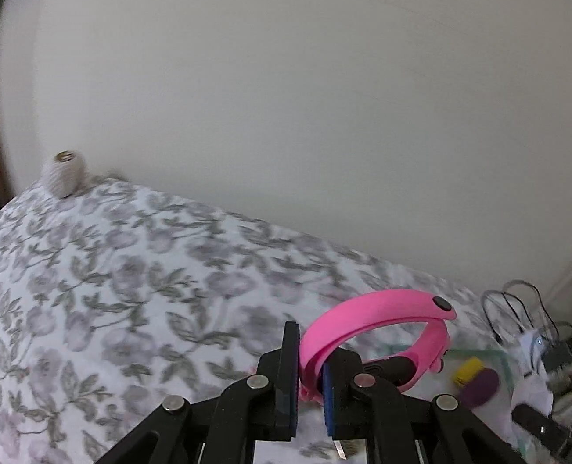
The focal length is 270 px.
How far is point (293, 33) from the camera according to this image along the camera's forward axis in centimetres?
33.1

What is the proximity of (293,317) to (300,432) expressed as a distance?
0.148 meters

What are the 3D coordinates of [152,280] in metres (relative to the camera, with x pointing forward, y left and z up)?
(0.341, 0.187, -0.063)

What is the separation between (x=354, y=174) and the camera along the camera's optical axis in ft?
1.402

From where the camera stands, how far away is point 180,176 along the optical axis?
1.697ft

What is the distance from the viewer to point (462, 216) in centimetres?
40.7

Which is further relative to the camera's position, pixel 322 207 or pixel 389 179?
pixel 322 207

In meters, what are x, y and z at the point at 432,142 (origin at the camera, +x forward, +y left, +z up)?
(0.363, -0.225, 0.146)

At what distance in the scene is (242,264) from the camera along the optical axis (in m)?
0.392

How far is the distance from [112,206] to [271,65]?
0.382 meters

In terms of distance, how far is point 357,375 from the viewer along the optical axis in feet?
0.245

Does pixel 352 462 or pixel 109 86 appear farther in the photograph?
pixel 109 86

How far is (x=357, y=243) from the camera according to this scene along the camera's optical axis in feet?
1.609

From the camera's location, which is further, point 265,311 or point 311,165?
point 311,165

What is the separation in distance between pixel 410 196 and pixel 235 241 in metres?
0.299

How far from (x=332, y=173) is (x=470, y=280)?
36.6 centimetres

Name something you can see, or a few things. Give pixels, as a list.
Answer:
- pink watch [377, 332]

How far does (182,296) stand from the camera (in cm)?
33.0
